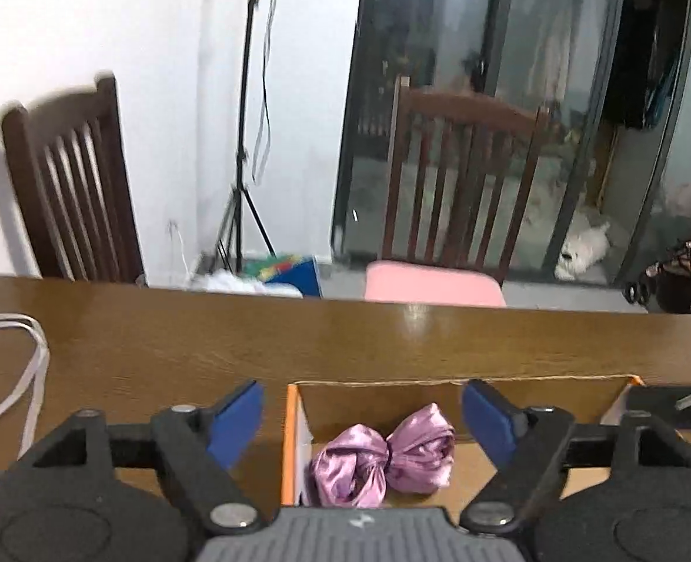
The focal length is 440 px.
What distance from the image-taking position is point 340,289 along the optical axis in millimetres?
1939

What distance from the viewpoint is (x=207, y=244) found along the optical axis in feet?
6.264

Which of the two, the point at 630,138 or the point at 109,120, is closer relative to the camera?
the point at 109,120

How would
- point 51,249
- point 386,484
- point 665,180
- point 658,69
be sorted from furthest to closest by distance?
1. point 665,180
2. point 658,69
3. point 51,249
4. point 386,484

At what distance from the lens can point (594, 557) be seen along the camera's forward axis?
0.044 m

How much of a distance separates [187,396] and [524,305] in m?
1.919

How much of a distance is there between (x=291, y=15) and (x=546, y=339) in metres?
1.507

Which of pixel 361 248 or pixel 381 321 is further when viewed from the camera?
pixel 361 248

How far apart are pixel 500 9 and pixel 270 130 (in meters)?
1.116

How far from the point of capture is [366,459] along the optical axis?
299 millimetres

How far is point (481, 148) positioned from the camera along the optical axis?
110.4 centimetres

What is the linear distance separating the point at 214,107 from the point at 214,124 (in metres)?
0.072

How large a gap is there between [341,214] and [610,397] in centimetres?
169.5

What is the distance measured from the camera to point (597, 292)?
7.224ft

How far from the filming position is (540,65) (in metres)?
1.700

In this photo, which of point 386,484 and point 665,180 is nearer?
point 386,484

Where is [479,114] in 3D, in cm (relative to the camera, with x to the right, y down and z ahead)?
(33.8, -42.4, 102.7)

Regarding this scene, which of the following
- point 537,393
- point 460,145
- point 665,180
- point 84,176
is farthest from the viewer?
point 665,180

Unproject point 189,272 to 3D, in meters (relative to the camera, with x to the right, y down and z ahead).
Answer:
(-0.648, -0.036, 1.752)

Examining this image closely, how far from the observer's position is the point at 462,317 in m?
0.543

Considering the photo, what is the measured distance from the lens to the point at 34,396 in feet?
1.122

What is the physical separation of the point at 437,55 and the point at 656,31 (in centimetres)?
134.6

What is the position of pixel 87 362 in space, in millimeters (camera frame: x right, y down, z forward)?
(-271, 85, 399)
